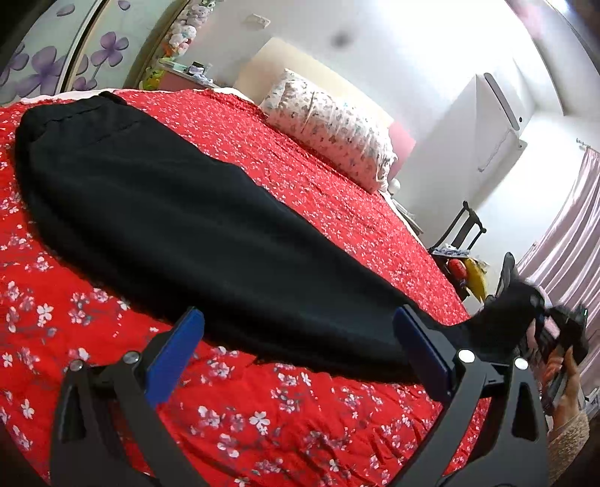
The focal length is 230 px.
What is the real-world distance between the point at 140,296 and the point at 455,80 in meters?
2.666

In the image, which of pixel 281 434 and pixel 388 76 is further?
pixel 388 76

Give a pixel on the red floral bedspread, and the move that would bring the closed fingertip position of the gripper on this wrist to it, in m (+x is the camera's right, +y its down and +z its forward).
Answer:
[263, 423], offset (-0.019, 0.058, -0.038)

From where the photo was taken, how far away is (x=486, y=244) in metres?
1.847

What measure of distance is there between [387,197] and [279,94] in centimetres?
105.6

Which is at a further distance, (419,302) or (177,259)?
(419,302)

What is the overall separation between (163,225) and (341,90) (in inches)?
72.03

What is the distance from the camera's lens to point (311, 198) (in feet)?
1.714

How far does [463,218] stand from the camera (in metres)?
1.785

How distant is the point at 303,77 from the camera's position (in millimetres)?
1381

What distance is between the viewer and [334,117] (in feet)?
3.302

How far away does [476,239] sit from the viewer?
69.64 inches

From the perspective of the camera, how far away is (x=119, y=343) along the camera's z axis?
3.07 inches

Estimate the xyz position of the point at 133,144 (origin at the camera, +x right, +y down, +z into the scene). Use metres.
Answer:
(-0.172, -0.105, 0.176)

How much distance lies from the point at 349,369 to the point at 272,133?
96.5 cm

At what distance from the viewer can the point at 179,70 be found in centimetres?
107.7

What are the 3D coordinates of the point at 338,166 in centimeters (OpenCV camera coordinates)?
(19.9, -40.2, 111.0)

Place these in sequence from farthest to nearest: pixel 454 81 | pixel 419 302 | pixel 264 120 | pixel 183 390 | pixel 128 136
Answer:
pixel 454 81 → pixel 264 120 → pixel 419 302 → pixel 128 136 → pixel 183 390

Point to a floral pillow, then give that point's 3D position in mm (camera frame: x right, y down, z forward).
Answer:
[330,124], at (153, -590, 1006)
